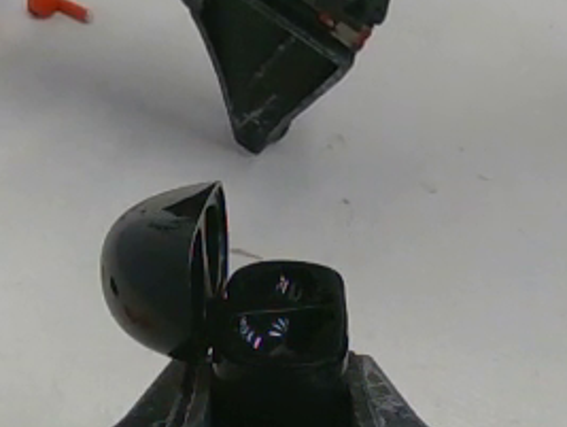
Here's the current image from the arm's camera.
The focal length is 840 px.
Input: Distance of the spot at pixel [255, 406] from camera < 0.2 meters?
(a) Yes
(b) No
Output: a
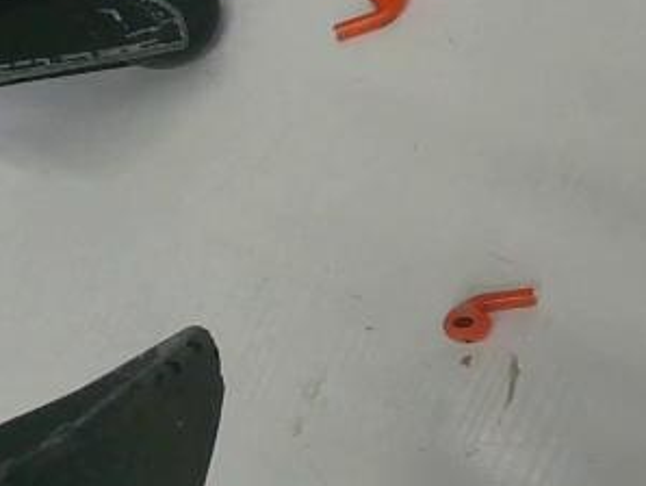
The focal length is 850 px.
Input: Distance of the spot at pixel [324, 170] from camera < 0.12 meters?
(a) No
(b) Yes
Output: a
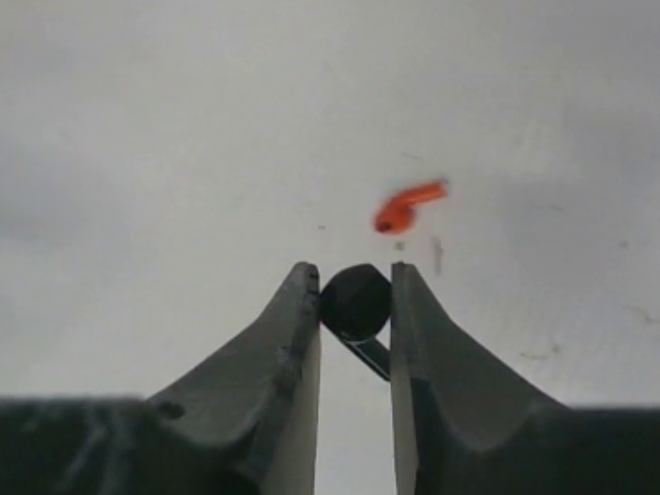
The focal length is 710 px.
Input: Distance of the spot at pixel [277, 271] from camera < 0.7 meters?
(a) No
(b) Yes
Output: b
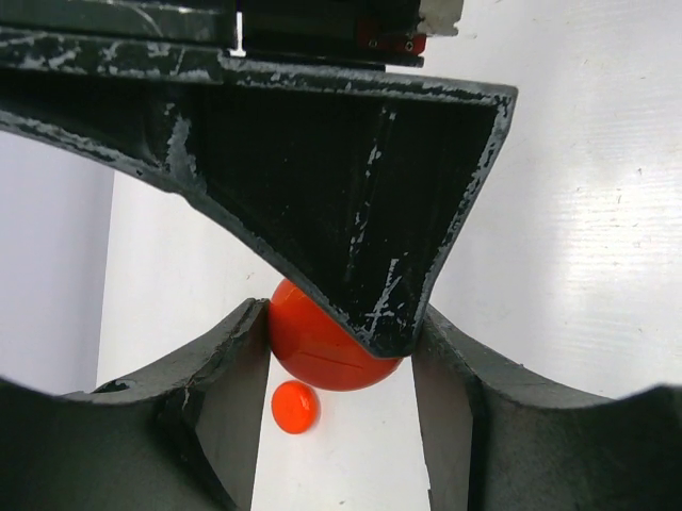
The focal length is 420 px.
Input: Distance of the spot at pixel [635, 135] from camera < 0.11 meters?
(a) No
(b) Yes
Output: a
